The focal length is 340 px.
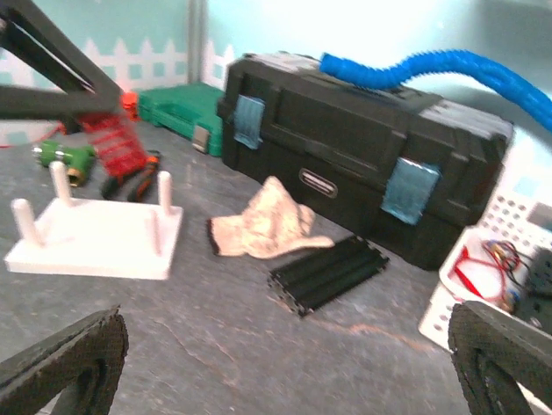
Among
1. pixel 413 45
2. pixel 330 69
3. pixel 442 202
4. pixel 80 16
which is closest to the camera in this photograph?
pixel 442 202

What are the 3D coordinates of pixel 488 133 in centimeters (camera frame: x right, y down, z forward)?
(23.7, -8.3, 37.7)

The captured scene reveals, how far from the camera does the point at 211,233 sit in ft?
1.387

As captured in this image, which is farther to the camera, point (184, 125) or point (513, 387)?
point (184, 125)

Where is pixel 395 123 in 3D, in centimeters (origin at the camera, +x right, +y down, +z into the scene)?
(13.8, -9.6, 39.1)

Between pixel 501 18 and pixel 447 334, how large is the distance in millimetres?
422

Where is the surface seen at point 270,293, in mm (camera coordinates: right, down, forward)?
(-6, 93, 371)

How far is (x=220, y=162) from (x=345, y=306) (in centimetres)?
34.0

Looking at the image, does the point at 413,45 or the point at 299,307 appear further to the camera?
the point at 413,45

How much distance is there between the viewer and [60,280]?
0.339m

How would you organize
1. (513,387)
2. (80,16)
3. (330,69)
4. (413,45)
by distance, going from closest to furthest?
(513,387)
(330,69)
(413,45)
(80,16)

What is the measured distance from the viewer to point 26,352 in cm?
6.9

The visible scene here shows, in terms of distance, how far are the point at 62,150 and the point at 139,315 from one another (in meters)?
0.316

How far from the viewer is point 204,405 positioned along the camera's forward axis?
265 mm

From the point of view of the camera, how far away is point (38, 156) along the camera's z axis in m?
0.486

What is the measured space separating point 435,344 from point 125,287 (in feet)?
1.060

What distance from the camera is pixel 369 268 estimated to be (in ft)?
1.327

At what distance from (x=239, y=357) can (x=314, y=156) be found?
0.272 metres

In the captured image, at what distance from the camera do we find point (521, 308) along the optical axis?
1.209 ft

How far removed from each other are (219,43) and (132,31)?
0.183m

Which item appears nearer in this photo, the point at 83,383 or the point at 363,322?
the point at 83,383

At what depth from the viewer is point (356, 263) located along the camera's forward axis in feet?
1.327

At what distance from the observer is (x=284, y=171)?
1.677 ft
